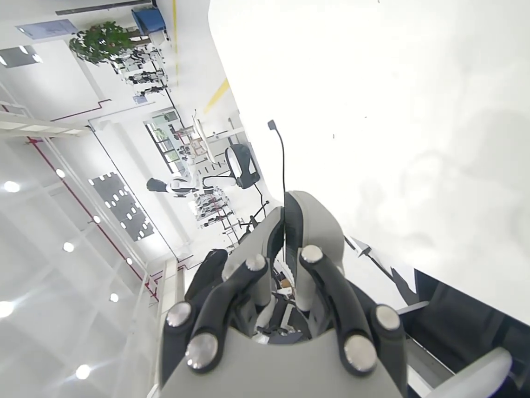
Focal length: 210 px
Measure longest side of the potted plant. Tell me briefly. Approximately 1.05 m.
